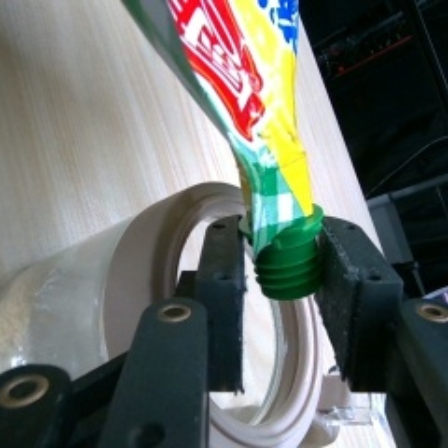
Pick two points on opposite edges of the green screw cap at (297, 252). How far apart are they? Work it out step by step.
Actual size ≈ 1.3 cm
Opposite edges: (260, 252), (318, 252)
Apparent size = 318 - 260 = 58 px
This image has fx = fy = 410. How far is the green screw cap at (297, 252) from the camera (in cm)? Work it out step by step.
Depth = focal length · actual size / apparent size = 410 · 1.3 / 58 = 9.2 cm
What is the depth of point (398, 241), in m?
1.689
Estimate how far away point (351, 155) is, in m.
1.983
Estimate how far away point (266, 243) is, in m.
0.088
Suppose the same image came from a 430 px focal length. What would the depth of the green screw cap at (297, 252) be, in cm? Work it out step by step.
Depth = focal length · actual size / apparent size = 430 · 1.3 / 58 = 9.6 cm
